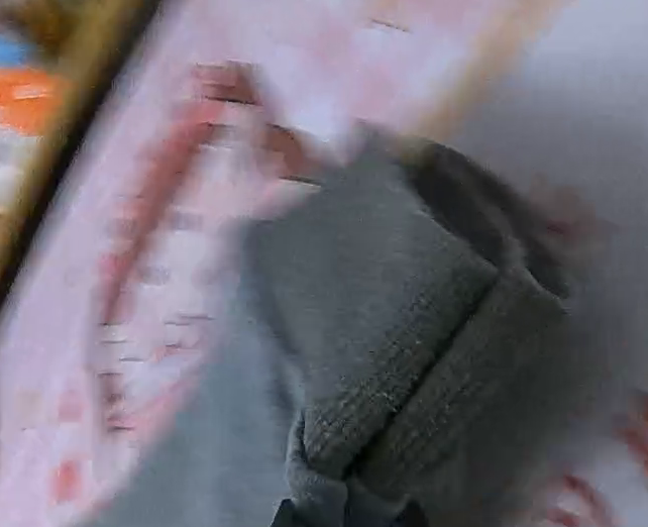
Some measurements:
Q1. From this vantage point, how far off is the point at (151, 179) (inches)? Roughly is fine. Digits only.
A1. 17

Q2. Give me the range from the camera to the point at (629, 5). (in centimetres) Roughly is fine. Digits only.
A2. 19

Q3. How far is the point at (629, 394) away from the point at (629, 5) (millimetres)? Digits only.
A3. 107

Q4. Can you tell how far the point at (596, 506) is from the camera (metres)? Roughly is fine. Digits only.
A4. 0.15

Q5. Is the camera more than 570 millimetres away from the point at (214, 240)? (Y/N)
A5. N.

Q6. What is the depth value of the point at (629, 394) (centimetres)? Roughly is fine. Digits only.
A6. 16

